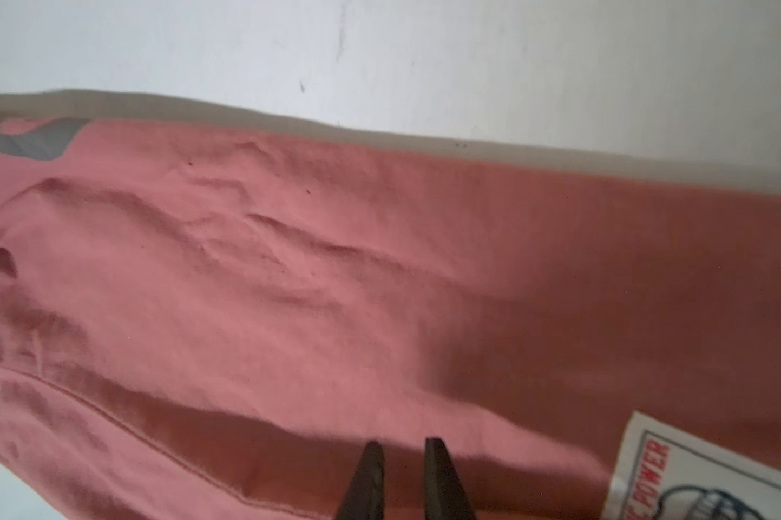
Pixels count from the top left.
| tool tip to the white sewn label at (730, 493) | 7.9 cm |
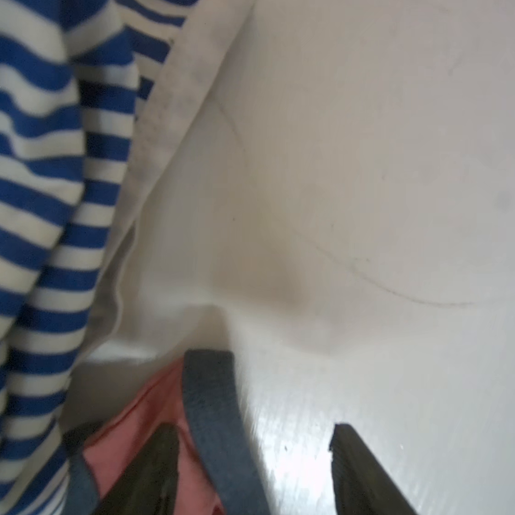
| tool tip to the dark trim strap at (217, 422) | 1.7 cm |
